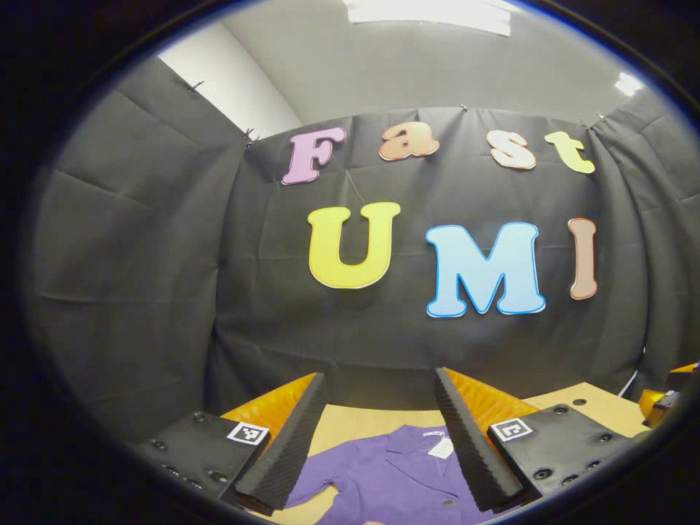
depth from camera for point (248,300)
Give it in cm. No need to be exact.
Looks like 90 centimeters.
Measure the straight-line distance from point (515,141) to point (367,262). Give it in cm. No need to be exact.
Best guess: 87 centimeters.
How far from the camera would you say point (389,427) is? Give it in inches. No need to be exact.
About 20 inches.
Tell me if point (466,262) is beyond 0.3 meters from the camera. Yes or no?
Yes.
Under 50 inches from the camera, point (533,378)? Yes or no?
Yes.
